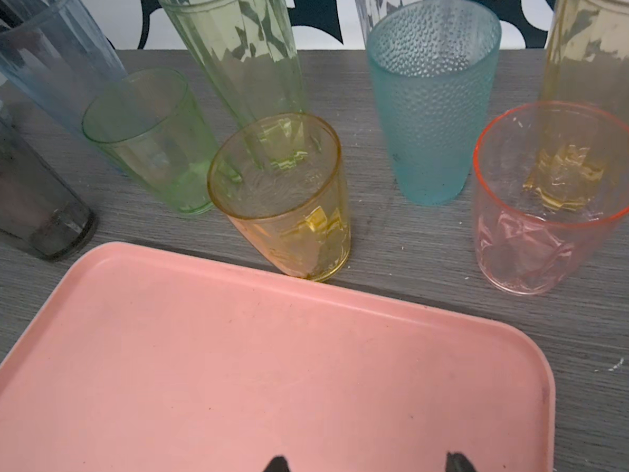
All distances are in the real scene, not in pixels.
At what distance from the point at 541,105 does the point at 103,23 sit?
2.115ft

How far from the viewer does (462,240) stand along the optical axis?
0.26 metres

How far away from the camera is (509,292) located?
0.730 feet

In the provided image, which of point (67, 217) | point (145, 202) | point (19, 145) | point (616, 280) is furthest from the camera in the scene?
point (145, 202)

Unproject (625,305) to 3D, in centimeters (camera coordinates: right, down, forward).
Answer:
(20.2, 4.2, 19.7)

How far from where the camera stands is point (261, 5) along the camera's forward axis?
25.7 centimetres

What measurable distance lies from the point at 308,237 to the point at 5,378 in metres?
0.26

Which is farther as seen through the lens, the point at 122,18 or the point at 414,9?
the point at 122,18

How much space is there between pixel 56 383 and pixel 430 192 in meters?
0.31

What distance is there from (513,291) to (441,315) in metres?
0.05

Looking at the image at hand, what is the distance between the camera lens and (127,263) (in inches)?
13.35

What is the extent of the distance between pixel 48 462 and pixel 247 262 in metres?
0.18

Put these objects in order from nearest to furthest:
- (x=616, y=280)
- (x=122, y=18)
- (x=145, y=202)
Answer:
(x=616, y=280), (x=145, y=202), (x=122, y=18)

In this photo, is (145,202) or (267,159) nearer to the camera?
(267,159)

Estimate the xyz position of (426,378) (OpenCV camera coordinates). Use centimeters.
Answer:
(7.1, 8.5, 20.9)

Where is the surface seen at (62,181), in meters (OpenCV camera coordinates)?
(-0.217, -0.043, 0.359)

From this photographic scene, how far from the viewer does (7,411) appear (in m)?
0.29

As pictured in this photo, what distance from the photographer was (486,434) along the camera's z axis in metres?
0.18

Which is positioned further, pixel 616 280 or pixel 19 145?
pixel 19 145

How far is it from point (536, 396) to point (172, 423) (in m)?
0.23

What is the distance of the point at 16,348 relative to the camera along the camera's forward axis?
0.31 metres

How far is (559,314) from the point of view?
0.21 metres

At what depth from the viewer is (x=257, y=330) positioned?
26.5cm
